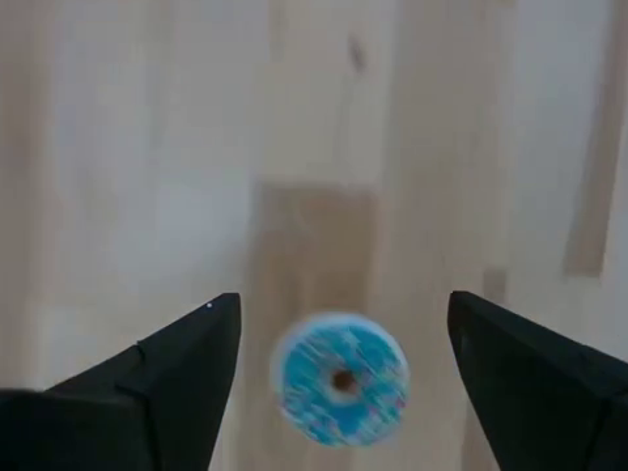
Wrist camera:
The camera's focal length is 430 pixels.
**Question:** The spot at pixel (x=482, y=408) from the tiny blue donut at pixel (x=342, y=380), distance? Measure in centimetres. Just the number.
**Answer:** 6.7

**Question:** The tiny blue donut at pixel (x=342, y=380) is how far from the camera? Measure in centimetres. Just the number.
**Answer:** 15.0

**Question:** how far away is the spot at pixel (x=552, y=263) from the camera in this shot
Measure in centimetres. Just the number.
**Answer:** 16.1

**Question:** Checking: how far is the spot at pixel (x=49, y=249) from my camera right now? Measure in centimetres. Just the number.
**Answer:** 16.8

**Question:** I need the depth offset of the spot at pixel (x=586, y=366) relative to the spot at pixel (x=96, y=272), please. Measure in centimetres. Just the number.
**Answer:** -10.1

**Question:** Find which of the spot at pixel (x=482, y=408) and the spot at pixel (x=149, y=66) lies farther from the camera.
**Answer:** spot at pixel (x=149, y=66)

